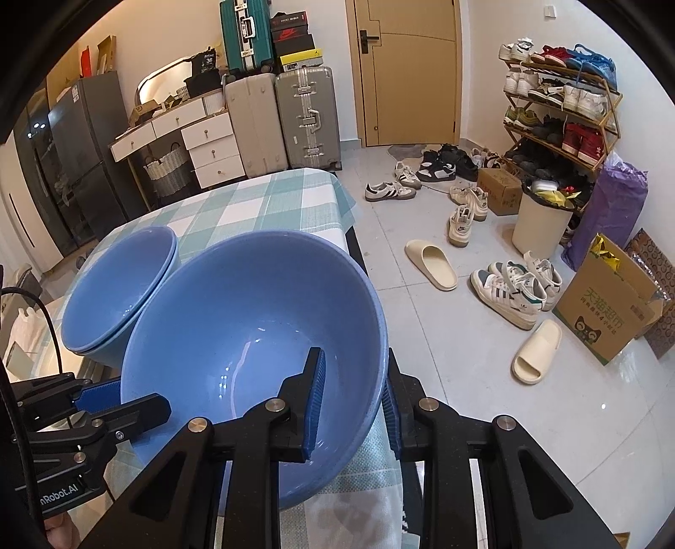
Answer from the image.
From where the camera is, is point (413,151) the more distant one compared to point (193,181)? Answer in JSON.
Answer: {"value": true}
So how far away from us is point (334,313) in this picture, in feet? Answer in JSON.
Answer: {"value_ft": 0.6}
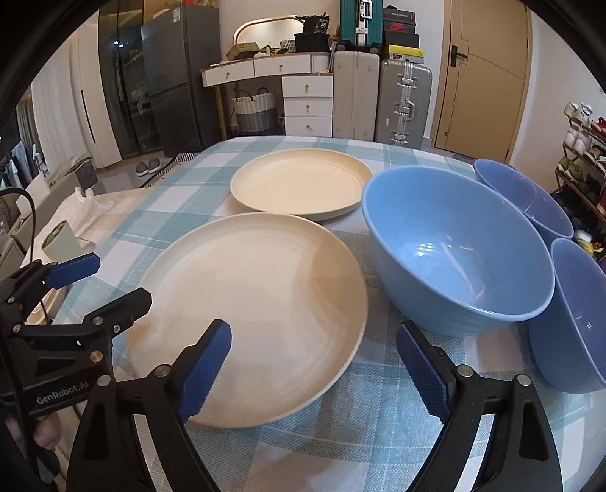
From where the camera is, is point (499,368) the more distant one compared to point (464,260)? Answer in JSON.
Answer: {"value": false}
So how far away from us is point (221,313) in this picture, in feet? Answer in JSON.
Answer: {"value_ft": 0.6}
